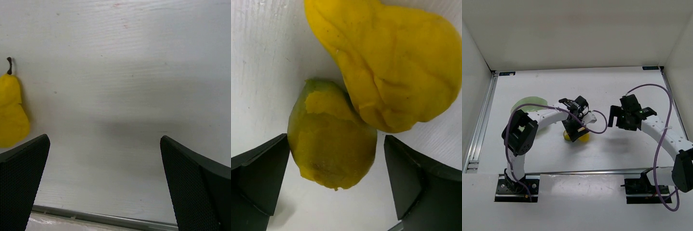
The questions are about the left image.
> I need to know whether the pear at <0, 116> is less than 60 millimeters from the hand's fingertips. Return JSON.
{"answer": false}
> Find: distance between gripper tips and the rail at <103, 219>. In millimeters, please. Return JSON.
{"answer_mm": 225}
